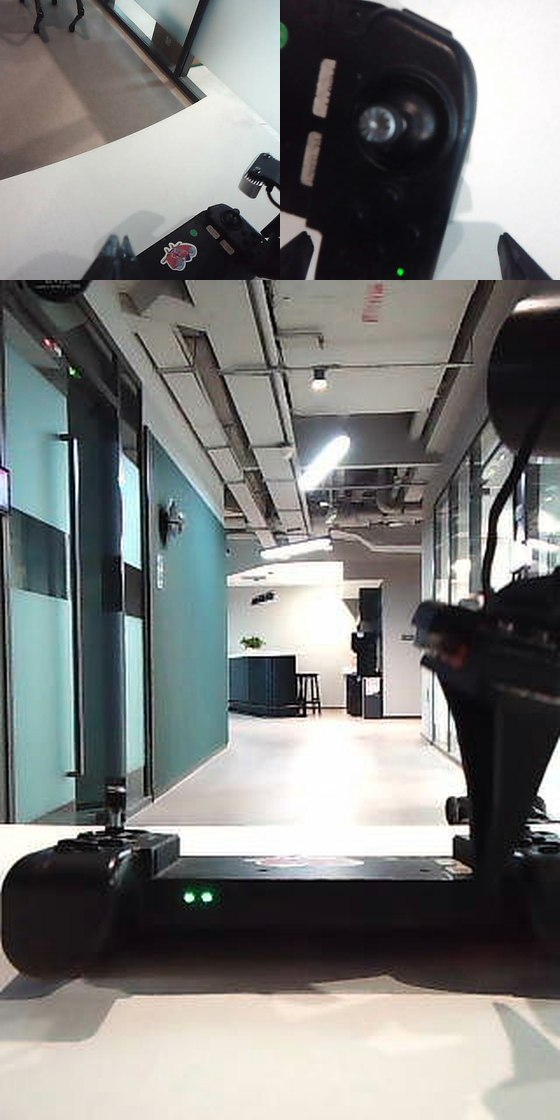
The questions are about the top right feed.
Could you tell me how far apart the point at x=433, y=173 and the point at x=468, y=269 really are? 78 millimeters.
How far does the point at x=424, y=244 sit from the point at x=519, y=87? 70 millimeters.
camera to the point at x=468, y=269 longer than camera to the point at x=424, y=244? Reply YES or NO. YES.
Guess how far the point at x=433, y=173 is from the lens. 77 millimeters.
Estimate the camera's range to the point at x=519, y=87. 106 millimeters.
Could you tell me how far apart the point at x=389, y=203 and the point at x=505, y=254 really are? 47 millimeters.
